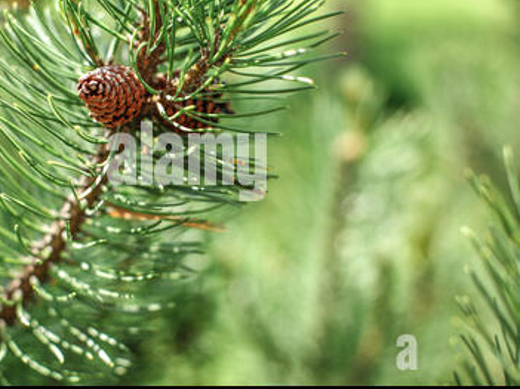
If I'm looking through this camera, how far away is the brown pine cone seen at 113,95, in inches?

15

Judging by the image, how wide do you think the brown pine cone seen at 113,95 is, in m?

0.03

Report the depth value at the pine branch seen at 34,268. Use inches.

18

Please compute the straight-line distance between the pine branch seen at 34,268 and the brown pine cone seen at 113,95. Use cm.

12

